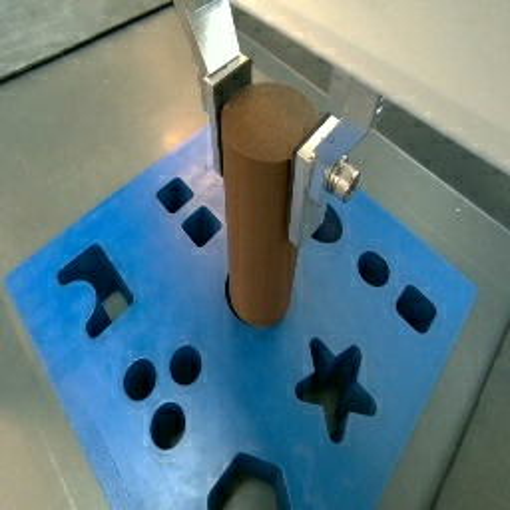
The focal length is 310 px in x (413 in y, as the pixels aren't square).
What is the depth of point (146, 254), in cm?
21.5
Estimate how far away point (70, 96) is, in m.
0.37
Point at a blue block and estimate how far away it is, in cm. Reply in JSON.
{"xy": [142, 277], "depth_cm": 20.6}
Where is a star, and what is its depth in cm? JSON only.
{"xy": [333, 385], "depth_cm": 22.6}
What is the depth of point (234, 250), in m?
0.15
